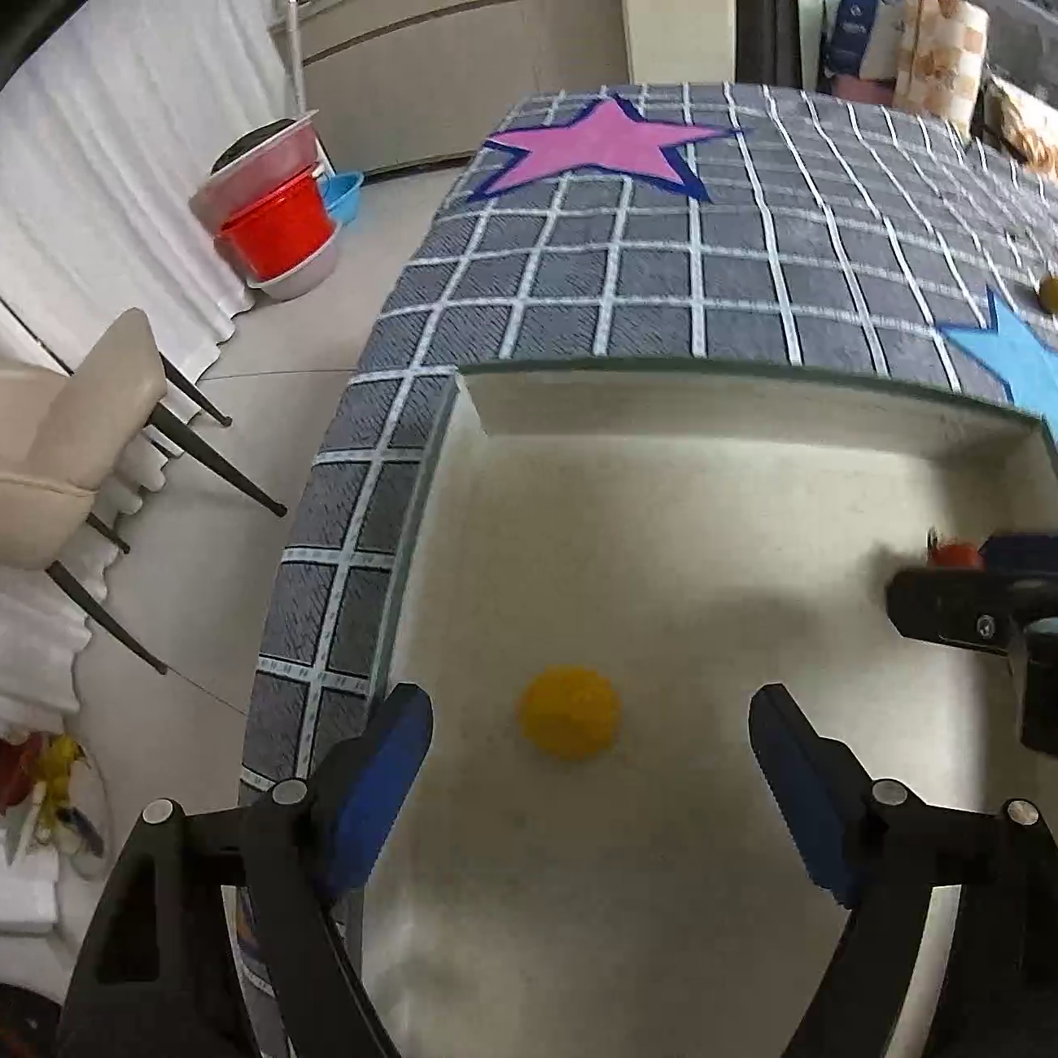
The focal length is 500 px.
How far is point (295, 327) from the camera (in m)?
1.081
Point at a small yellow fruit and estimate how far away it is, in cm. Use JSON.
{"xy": [570, 723], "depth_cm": 11.6}
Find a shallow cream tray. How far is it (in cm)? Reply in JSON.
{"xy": [747, 406], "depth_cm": 15.0}
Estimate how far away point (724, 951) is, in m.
0.102
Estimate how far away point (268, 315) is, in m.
1.136
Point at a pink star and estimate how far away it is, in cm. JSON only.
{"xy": [601, 150], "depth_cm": 26.7}
